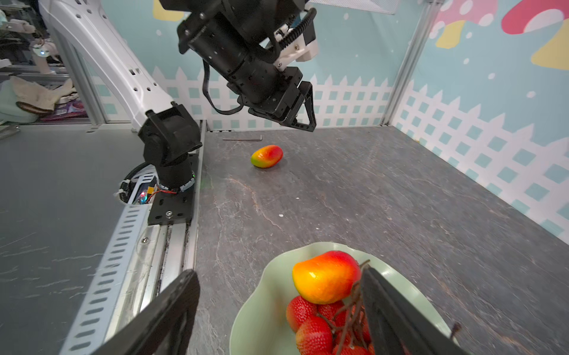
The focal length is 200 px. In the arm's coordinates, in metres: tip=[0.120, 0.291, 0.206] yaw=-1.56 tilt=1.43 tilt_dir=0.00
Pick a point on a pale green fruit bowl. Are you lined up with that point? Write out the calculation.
Pale green fruit bowl: pixel (261, 333)
Spot straight below the gripper: below the picture
Offset right in the picture ≈ -0.002 m
Offset up in the picture ≈ 0.034 m
Picture right, in the arm's axes = (cos(yaw), sin(yaw)) = (cos(-1.56), sin(-1.56)) = (0.011, -1.000)
Picture up, in the arm's axes = (-sin(yaw), cos(yaw)) = (1.000, 0.011)
Move = offset right × picture right + offset up × picture up = -0.002 × (0.011, -1.000) + 0.034 × (1.000, 0.011) = (0.034, 0.002) m
New position = tip + move = (0.120, 0.291) + (0.034, 0.002) = (0.154, 0.293) m
Length of the move = √(0.034² + 0.002²) = 0.034 m
Lined up (within 0.02 m)? 0.034 ≥ 0.02, so no
